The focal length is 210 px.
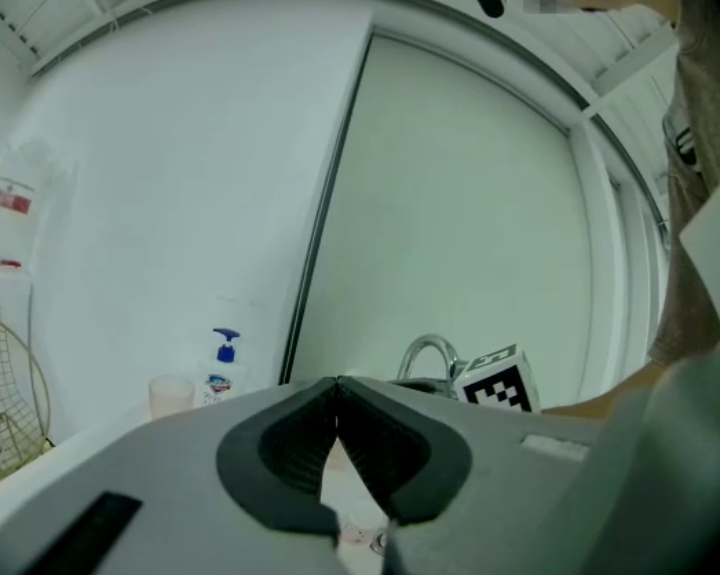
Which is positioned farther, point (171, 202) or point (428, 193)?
point (428, 193)

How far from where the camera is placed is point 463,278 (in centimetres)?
70.2

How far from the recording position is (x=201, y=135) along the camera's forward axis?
389mm

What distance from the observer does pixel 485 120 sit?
783mm

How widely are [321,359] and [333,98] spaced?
77.3 centimetres

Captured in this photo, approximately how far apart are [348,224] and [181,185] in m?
0.49

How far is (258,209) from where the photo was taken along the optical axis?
1.378 feet

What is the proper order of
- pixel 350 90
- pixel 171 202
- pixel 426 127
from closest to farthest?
pixel 171 202 → pixel 350 90 → pixel 426 127

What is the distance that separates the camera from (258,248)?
41.9cm

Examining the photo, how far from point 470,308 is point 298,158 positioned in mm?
719

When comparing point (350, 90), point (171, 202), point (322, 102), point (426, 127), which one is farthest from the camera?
point (426, 127)

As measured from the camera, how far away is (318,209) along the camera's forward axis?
0.59 m

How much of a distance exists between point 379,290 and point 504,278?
0.52m

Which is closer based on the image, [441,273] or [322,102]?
[322,102]

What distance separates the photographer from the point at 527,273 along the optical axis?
0.78 metres

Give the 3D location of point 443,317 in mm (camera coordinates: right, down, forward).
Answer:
(281, 101, 681)

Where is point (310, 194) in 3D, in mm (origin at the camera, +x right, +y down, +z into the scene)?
(-113, -215, 441)

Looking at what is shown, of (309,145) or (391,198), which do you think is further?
(391,198)

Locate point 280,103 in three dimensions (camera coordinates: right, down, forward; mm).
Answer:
(-216, -519, 431)

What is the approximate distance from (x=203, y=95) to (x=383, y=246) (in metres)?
0.78

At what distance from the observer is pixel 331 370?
597mm

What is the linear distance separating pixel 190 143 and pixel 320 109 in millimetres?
380

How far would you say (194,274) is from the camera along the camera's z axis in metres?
0.39
